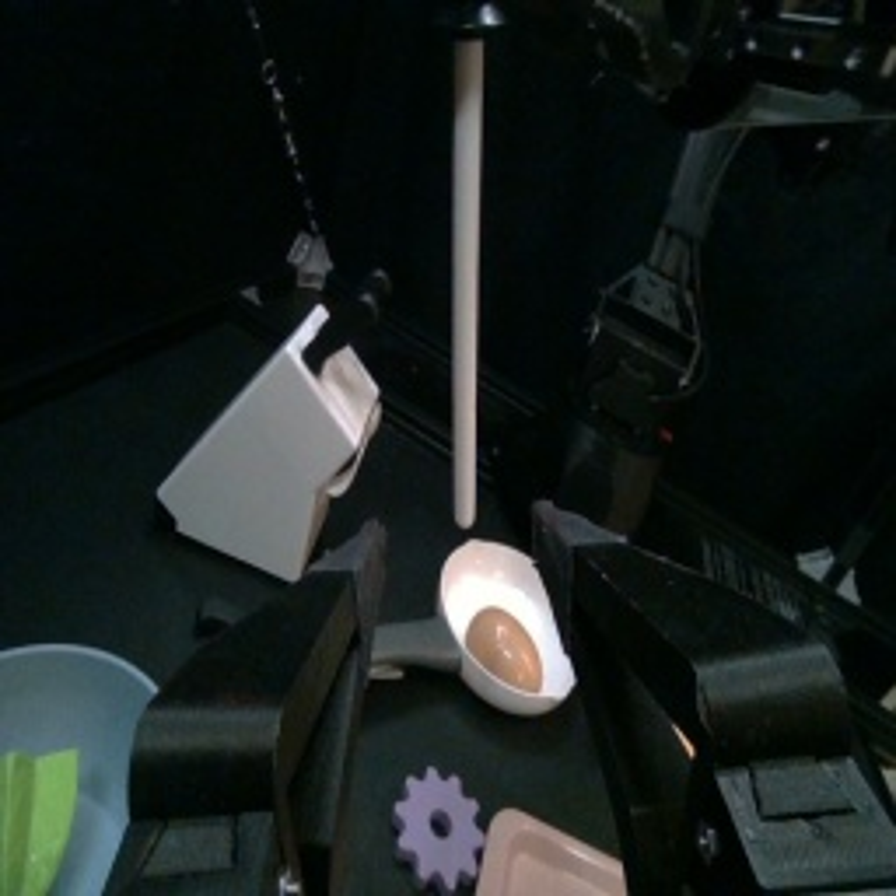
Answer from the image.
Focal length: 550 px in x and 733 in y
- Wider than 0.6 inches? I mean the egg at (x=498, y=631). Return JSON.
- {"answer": true}
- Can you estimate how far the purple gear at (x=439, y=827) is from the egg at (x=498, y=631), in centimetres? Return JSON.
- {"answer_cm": 11.5}
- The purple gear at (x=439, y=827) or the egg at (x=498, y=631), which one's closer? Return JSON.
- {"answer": "purple gear"}
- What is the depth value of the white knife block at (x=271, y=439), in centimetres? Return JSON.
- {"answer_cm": 38.2}
